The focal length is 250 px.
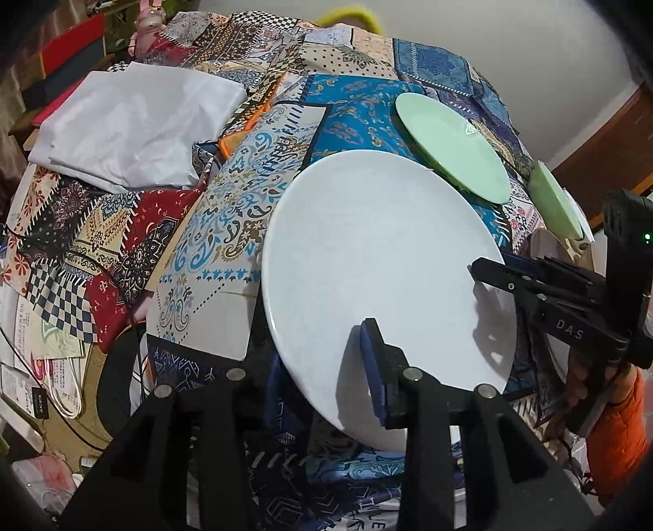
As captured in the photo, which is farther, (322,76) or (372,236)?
(322,76)

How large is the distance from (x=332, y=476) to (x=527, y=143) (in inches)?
98.36

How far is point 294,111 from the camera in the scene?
23.8 cm

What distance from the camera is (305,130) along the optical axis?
0.730ft

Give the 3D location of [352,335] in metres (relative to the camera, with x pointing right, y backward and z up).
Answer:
(0.012, -0.119, -0.035)

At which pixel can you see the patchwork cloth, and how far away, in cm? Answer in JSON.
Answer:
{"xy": [228, 204], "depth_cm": 18.1}

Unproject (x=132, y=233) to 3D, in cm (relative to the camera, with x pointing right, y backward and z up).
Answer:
(-22.3, -22.1, 3.5)

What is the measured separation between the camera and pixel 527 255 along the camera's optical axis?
21.2cm

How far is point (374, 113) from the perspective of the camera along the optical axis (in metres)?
0.220

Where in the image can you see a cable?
(49,384)

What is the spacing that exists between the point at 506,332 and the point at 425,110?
27.8 centimetres

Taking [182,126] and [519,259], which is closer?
[519,259]

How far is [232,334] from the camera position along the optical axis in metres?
0.124

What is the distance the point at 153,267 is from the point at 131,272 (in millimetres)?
39

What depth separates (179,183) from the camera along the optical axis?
30.6 centimetres

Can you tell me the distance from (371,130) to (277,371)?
20.7 cm

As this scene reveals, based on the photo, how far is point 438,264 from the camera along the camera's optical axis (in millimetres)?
166

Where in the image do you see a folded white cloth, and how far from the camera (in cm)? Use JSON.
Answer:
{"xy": [134, 123], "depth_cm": 28.6}

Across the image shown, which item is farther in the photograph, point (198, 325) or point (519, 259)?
point (519, 259)

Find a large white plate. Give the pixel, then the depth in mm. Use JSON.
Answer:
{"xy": [379, 262], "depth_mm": 147}

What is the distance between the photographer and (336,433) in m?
0.114
